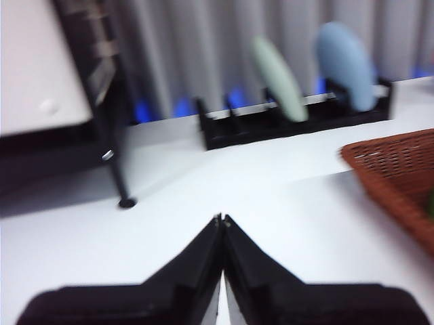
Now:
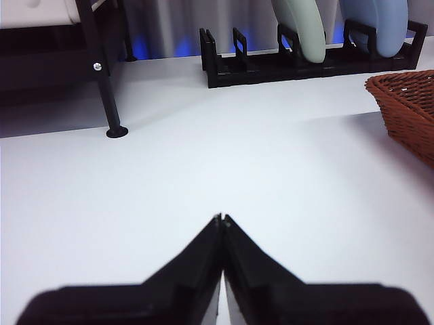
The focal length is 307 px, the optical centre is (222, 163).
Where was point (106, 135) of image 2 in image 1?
[116, 207]
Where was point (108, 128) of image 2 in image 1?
[118, 200]
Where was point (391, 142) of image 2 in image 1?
[367, 201]
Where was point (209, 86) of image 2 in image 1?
[206, 148]
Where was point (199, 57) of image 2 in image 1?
[196, 117]
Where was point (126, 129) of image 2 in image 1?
[134, 200]
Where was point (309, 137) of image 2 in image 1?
[296, 199]
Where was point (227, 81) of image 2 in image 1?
[221, 143]
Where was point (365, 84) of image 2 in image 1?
[340, 153]
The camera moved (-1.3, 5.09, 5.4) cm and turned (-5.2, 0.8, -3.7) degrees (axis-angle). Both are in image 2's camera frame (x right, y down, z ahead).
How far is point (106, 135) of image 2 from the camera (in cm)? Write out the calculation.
Match in image 1: (116, 207)
Lens distortion: small
Without the rotation = (116, 207) rotated by (5.2, -0.8, 3.7) degrees = (110, 172)
Parallax in y = 172 - 135 = 37 px
Pixels from centre = 172 - 163 = 9 px
Depth = (focal length * move down - pixels from centre * move ahead) / parallax = (307 * 5.09 - 9 * 5.4) / 37 = (1562.63 - 48.6) / 37 = 1514.03 / 37 = 40.9 cm
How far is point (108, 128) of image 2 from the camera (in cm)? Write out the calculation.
Match in image 1: (118, 200)
Lens distortion: small
Without the rotation = (118, 200) rotated by (5.2, -0.8, 3.7) degrees = (113, 165)
Parallax in y = 165 - 128 = 37 px
Pixels from centre = 165 - 163 = 2 px
Depth = (focal length * move down - pixels from centre * move ahead) / parallax = (307 * 5.09 - 2 * 5.4) / 37 = (1562.63 - 10.8) / 37 = 1551.83 / 37 = 41.9 cm
